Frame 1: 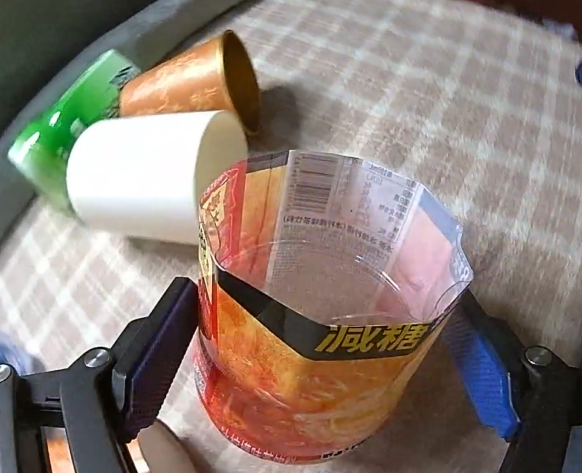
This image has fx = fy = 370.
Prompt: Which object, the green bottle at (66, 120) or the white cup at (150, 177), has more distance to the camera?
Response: The farther one is the green bottle.

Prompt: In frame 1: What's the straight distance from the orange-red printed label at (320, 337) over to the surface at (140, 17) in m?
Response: It's about 0.329 metres.

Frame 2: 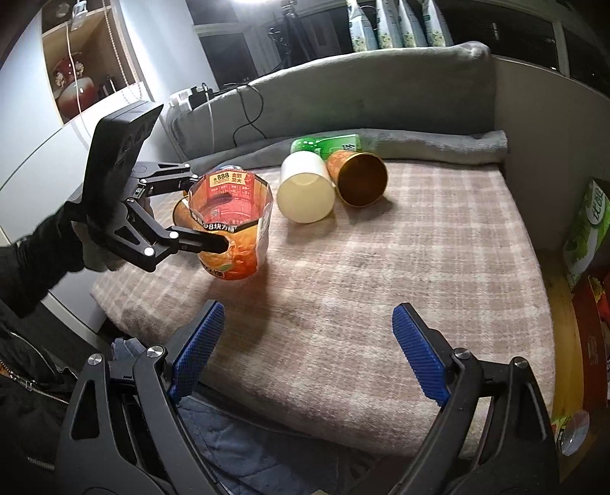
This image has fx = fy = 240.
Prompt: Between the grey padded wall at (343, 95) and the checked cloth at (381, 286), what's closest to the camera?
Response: I'd say the checked cloth.

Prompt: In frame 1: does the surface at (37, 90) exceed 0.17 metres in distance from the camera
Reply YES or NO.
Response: YES

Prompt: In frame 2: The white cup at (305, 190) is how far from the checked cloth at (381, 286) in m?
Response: Around 0.147 metres, point to point.

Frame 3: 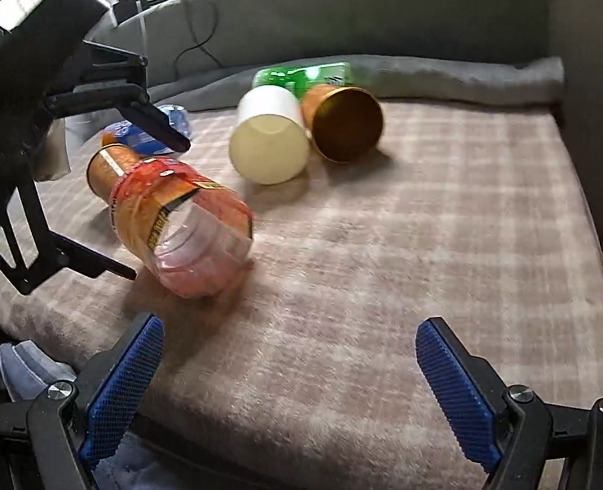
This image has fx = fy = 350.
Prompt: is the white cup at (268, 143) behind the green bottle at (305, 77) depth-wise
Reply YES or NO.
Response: NO

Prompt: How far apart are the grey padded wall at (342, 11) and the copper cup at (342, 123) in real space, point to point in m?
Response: The distance is about 0.201 metres.

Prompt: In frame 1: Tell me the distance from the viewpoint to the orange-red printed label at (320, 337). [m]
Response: 0.076 metres or so.

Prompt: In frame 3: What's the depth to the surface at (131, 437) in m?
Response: That's 0.231 metres.

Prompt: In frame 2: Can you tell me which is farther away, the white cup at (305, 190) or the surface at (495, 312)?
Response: That would be the white cup at (305, 190).

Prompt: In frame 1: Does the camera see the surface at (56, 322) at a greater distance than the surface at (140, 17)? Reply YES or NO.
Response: NO

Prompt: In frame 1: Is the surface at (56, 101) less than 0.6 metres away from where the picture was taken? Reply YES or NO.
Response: YES

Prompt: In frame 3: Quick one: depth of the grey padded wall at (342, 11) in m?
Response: 0.387 metres.

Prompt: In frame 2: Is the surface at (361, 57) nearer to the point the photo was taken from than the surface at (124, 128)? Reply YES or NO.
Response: NO

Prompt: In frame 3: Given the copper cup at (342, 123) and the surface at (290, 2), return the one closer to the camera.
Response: The copper cup at (342, 123).

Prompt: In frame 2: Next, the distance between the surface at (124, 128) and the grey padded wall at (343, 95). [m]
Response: I get 0.386 metres.

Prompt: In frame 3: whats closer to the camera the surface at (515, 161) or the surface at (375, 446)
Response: The surface at (375, 446) is nearer.

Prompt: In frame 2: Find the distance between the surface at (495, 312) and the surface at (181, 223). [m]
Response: Best guess: 0.412 metres.

